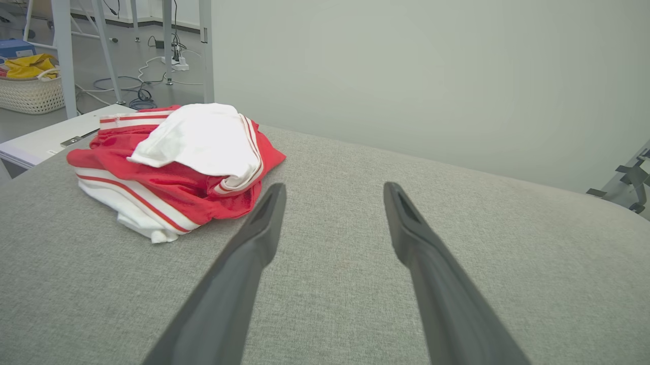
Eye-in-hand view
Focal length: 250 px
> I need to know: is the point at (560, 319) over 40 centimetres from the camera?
No.
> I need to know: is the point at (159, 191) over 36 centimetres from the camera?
No.
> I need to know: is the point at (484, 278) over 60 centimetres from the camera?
No.
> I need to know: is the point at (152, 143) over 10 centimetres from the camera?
Yes.
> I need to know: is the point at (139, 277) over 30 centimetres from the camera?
No.
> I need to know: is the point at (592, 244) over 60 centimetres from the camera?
No.
